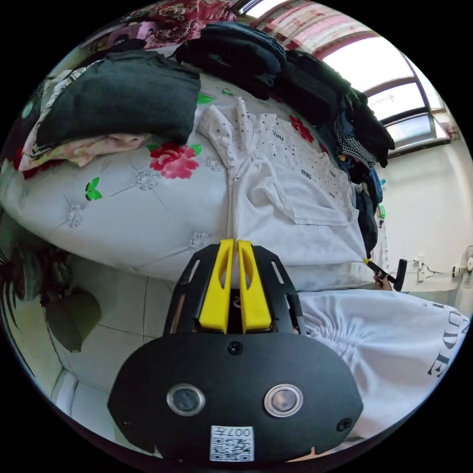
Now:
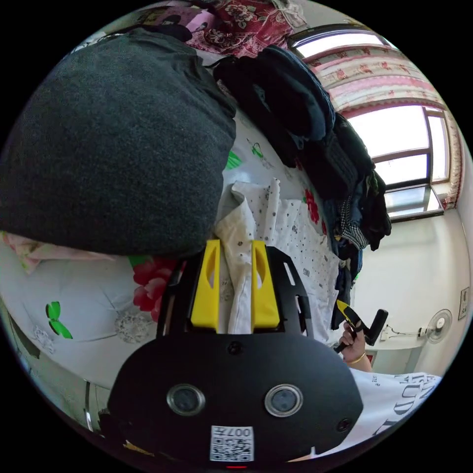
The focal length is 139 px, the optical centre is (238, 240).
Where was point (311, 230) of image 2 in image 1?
[302, 143]
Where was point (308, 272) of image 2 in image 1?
[308, 174]
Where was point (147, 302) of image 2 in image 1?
[157, 167]
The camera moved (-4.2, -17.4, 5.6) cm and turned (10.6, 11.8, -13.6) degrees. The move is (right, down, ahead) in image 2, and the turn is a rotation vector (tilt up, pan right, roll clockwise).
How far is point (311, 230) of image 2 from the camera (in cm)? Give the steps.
Match in image 1: (302, 143)
Lens distortion: too large to triangulate
Estimated depth: about 41.1 cm
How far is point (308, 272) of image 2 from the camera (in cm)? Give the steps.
Match in image 1: (308, 174)
Lens distortion: too large to triangulate
Estimated depth: about 36.1 cm
